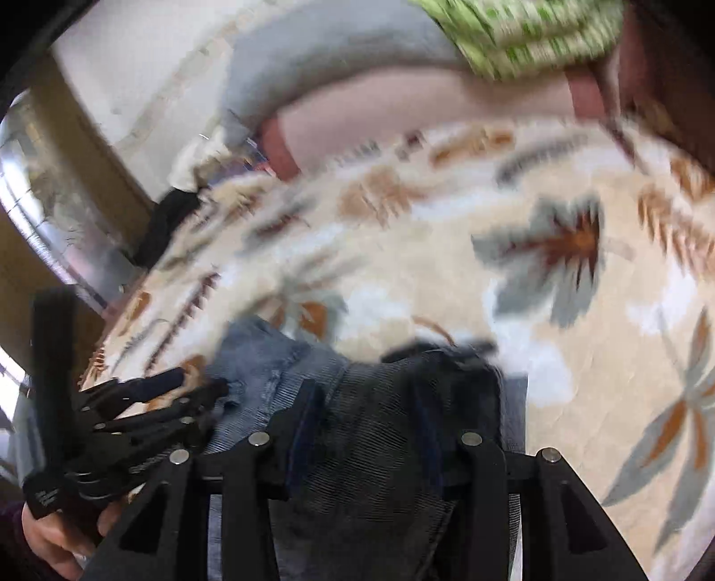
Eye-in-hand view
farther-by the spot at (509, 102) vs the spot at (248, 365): 14.8 centimetres
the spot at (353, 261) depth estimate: 27.0 centimetres
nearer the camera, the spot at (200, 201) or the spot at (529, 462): The spot at (529, 462)
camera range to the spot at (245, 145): 56.0 centimetres
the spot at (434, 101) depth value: 38.7 centimetres
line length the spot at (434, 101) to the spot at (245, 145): 47.0 centimetres
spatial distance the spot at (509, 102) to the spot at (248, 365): 57.3 centimetres
